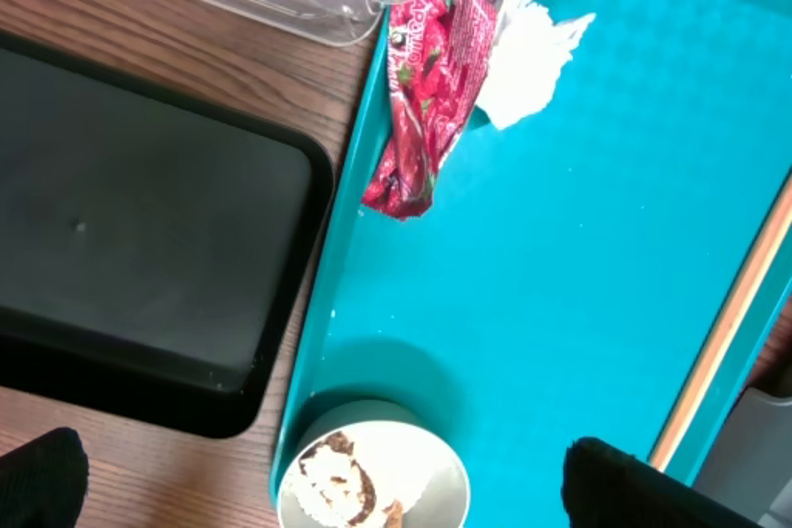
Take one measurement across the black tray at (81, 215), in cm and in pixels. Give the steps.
Real span ≈ 19.4 cm
Edges: (10, 386), (91, 64)
Apparent span = √((91 − 10)² + (386 − 64)²) = 332 px
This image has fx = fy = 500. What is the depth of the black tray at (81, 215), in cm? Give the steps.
Depth = focal length × real span / apparent span = 500 × 19.4 / 332 = 29.2 cm
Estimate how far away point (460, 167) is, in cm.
30.2
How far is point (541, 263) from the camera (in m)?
0.323
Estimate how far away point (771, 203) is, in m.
0.320
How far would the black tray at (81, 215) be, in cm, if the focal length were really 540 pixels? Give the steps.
Depth = focal length × real span / apparent span = 540 × 19.4 / 332 = 31.6 cm
